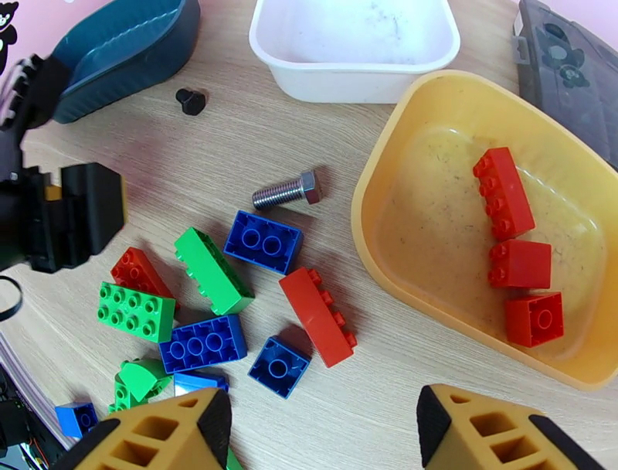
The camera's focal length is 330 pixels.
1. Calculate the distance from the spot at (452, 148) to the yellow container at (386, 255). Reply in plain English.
Straight-line distance, the spot at (452, 148) to the yellow container at (386, 255): 4.1 inches.
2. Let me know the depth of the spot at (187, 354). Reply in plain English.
From the lens, the spot at (187, 354) is about 8.4 inches away.
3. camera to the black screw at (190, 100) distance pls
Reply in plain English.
The black screw at (190, 100) lies at roughly 9.9 inches from the camera.
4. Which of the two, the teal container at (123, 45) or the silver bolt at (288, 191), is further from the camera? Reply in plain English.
Between the teal container at (123, 45) and the silver bolt at (288, 191), the one lying at greater depth is the teal container.
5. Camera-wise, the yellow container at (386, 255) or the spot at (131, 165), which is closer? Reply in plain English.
Checking the yellow container at (386, 255) against the spot at (131, 165), the one with less depth is the yellow container at (386, 255).
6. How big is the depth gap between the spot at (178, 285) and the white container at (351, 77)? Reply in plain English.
The offset in depth of the spot at (178, 285) relative to the white container at (351, 77) is 1.5 inches.
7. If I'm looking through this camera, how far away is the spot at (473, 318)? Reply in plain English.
The spot at (473, 318) appears at a camera distance of 8.4 inches.
